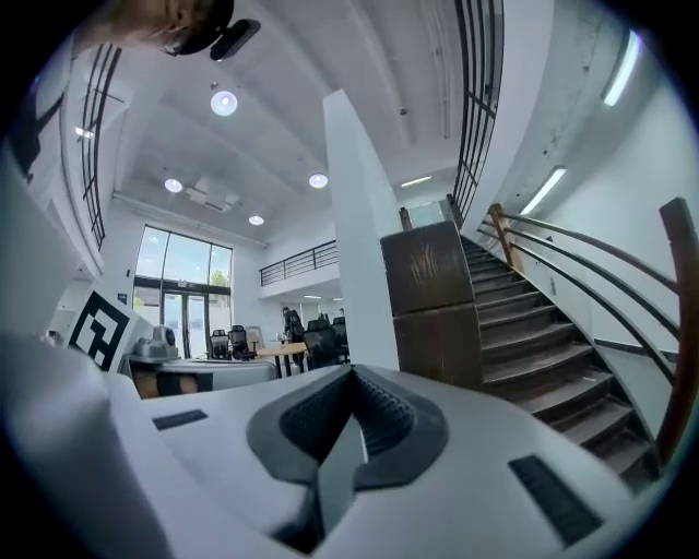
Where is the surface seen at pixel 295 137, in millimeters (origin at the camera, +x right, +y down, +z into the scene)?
(-1588, -4027, 3525)

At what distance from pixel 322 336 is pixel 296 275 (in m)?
4.141

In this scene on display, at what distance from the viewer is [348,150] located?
382 millimetres

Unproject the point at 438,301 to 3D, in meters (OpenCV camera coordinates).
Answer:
(0.145, 0.032, 0.262)

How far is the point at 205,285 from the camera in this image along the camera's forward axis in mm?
5023

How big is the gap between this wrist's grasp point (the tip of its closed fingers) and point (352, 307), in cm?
21.1

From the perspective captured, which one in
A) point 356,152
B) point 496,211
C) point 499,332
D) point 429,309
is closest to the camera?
point 429,309

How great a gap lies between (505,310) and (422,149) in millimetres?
5791

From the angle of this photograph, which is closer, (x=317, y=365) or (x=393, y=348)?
(x=393, y=348)

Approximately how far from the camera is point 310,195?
5.832 meters

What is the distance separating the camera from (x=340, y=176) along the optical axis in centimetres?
37.8

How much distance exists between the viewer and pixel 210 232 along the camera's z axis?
213.20 inches

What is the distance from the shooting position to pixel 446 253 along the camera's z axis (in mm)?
267

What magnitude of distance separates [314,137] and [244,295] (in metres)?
6.220

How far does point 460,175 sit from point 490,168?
1759 mm

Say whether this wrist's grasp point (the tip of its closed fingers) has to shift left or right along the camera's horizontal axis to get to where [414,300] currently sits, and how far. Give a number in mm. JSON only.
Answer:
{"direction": "right", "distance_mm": 115}

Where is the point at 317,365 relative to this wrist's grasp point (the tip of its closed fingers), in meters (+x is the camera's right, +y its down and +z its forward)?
(-0.523, 1.159, 2.159)

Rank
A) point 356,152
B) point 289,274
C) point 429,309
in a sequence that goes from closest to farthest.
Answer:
point 429,309 → point 356,152 → point 289,274

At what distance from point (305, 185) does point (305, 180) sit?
19.0cm

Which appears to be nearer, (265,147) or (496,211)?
(496,211)

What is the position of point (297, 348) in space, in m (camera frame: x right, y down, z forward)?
(-0.871, 1.030, 2.419)

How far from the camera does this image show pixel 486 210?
83.87 inches

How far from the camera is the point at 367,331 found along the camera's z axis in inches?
11.74

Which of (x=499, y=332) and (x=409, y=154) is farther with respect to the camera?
(x=409, y=154)

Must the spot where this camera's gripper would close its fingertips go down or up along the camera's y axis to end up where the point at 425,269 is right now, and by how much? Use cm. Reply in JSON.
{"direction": "up", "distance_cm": 7.8}

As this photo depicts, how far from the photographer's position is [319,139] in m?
3.739

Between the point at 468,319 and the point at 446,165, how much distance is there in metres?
6.015
